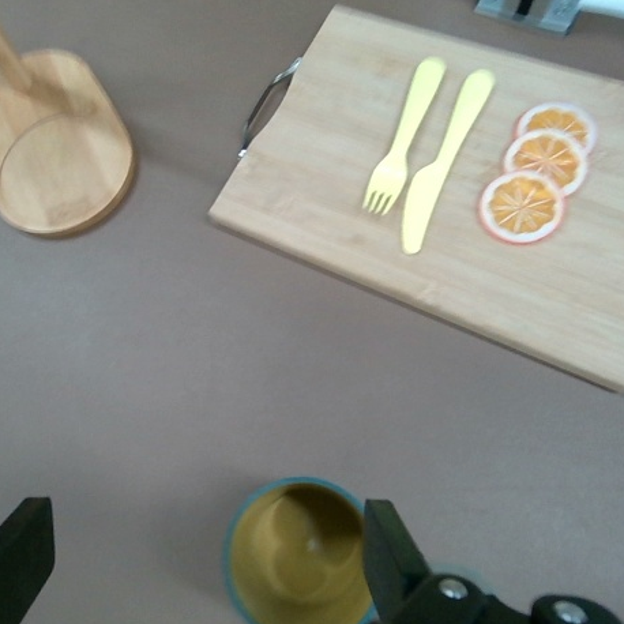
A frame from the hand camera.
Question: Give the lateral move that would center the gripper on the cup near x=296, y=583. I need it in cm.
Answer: 4.3 centimeters right.

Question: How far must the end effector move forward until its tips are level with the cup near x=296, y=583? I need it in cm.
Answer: 13.9 centimeters.

